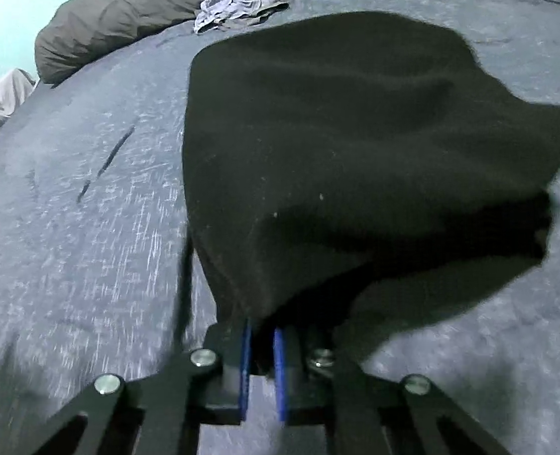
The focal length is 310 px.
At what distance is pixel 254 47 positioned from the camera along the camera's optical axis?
0.188 metres

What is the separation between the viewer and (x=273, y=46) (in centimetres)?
18.5

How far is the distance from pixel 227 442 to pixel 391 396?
11.4 centimetres

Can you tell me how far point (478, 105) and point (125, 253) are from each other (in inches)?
10.64

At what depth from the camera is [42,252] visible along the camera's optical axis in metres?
0.253

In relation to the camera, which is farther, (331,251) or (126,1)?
(126,1)

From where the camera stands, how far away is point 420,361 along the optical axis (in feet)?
0.444

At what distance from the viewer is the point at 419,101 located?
0.494 feet

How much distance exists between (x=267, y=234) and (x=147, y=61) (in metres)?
0.605

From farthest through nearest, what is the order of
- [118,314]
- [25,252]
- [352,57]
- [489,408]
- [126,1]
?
1. [126,1]
2. [25,252]
3. [118,314]
4. [352,57]
5. [489,408]

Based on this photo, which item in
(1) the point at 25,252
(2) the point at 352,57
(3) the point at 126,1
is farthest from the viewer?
(3) the point at 126,1

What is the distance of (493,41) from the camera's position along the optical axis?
31.0cm

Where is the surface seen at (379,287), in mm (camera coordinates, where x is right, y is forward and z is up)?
(50, 148, -30)

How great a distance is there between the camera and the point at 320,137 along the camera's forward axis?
142mm

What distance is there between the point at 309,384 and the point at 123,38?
0.926 m

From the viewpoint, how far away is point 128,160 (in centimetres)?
30.5

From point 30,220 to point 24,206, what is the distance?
5.8cm

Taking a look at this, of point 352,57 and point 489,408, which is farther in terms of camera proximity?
point 352,57

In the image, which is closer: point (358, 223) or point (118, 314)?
point (358, 223)

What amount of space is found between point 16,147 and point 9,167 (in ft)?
0.344

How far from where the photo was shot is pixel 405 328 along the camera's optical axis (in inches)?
5.67

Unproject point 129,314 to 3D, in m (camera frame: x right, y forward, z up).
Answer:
(-0.105, 0.194, -0.062)

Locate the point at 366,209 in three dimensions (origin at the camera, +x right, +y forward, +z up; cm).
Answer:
(3.4, 11.8, 0.7)
